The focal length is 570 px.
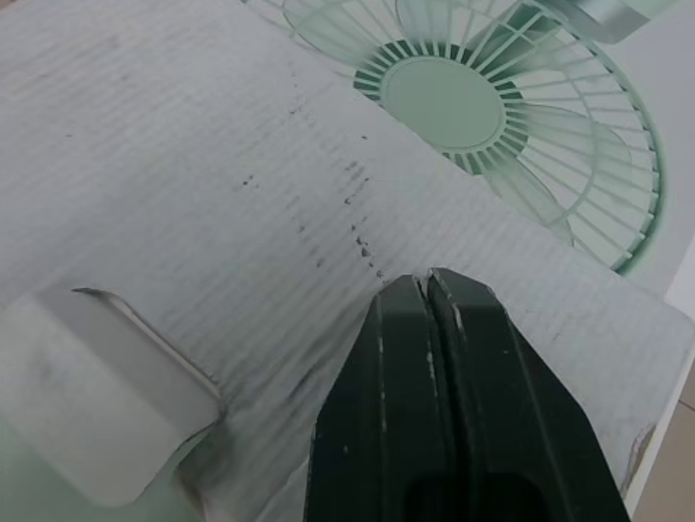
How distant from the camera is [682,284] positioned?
11.4cm

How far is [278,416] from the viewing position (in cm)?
8.8

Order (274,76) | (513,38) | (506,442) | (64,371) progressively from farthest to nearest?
(513,38) → (274,76) → (64,371) → (506,442)

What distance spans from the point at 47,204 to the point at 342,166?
0.053 meters

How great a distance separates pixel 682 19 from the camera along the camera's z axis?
166 millimetres

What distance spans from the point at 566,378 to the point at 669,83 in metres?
0.099

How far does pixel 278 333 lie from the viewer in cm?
9.5

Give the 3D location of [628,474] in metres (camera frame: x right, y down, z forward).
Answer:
(0.046, 0.035, 0.092)

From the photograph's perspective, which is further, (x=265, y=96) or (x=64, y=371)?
(x=265, y=96)

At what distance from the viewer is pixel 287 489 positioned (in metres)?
0.084

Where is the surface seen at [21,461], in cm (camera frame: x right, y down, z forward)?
(-4.2, 2.6, 7.5)

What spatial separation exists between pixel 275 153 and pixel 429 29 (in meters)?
0.058

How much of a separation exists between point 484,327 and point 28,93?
9.4cm

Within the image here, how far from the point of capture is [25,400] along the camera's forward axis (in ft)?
0.259

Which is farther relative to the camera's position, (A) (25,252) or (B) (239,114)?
(B) (239,114)

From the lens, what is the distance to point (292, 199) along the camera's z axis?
10.9 centimetres

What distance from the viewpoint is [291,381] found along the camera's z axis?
0.298 ft

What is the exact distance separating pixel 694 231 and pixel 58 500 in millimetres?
129

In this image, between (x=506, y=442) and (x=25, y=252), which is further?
(x=25, y=252)

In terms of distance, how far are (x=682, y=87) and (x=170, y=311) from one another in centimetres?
14.3

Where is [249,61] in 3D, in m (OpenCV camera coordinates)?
(-0.021, -0.043, 0.124)

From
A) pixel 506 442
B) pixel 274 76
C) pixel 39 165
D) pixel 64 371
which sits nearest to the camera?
pixel 506 442

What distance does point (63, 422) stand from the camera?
7.8cm
